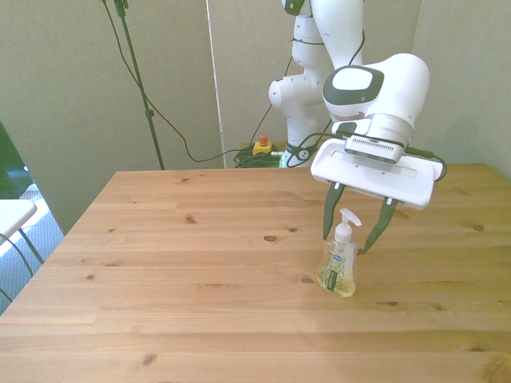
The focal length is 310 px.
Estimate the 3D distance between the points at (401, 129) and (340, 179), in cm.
12.4
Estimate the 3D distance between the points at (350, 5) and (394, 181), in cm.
38.1
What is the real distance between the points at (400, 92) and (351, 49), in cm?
22.7
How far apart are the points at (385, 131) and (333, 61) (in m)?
0.28
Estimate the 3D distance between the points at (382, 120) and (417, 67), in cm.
10.9
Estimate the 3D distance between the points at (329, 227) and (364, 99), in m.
0.23
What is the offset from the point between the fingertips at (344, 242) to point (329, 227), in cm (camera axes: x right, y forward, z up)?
-2.3, 1.1, 2.4
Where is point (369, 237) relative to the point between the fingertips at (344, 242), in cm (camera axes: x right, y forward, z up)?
3.3, -2.3, 1.1
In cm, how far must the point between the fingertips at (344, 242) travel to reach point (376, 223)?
6.1
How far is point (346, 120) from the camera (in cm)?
60.3
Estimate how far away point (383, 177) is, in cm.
51.4
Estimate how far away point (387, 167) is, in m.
0.52
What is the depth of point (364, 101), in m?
0.54
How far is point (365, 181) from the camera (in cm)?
52.3
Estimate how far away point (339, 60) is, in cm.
70.1
